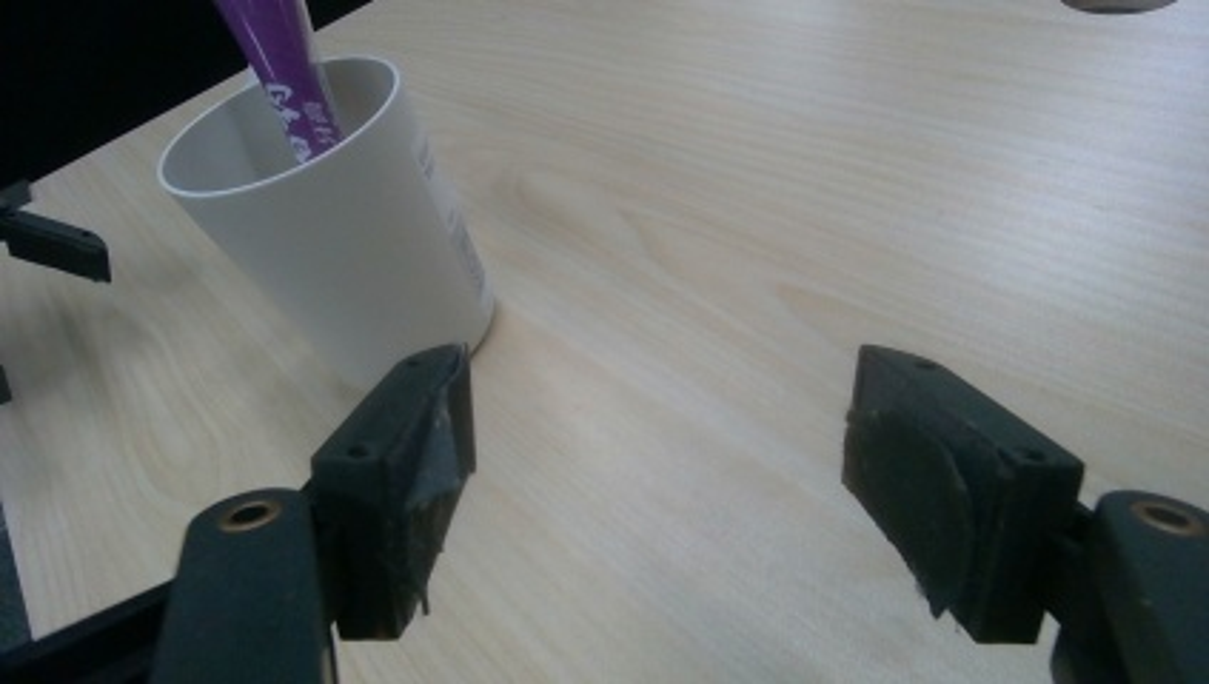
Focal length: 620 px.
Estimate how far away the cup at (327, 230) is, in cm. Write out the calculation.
Physical size: about 6.7 cm
Endpoints: (242, 269), (443, 180)
Size in pixels = sqrt((443 - 242)^2 + (269 - 180)^2) = 220 px
Distance from the camera = focal length * physical size / size in pixels = 620 * 6.7 / 220 = 18.9 cm
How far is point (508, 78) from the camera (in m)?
0.400
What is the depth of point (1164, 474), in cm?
16.0
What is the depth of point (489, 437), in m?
0.215
